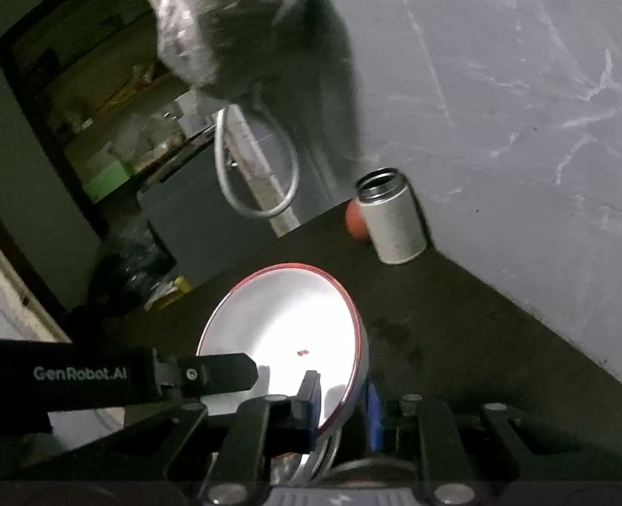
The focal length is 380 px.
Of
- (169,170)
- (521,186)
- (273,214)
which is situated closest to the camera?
(521,186)

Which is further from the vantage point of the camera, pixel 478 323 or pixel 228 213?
pixel 228 213

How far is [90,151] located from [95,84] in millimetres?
370

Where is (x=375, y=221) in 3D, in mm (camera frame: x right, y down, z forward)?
(77, -39, 466)

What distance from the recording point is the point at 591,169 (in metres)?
0.181

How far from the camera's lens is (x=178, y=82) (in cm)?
188.9

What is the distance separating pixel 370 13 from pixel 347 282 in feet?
1.076

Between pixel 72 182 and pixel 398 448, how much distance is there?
2253 millimetres

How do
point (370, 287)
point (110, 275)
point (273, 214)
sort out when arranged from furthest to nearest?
point (110, 275), point (273, 214), point (370, 287)

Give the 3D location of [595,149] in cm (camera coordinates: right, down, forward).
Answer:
(15.8, -6.3, 17.0)

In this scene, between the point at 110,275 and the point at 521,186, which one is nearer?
the point at 521,186

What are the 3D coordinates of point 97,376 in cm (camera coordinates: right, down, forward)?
(-7.3, 3.9, 11.1)

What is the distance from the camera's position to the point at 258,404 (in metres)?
0.091

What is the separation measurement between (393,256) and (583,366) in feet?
0.901

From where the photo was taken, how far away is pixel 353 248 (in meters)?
0.572

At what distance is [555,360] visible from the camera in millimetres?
270

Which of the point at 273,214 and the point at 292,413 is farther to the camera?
the point at 273,214

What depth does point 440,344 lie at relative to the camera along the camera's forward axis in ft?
1.148

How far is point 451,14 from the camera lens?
219 mm

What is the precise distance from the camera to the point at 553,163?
21.1 cm

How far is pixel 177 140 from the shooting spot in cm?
198.8

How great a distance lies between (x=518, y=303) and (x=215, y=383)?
30.8 centimetres

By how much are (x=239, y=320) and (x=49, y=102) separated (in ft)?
7.363
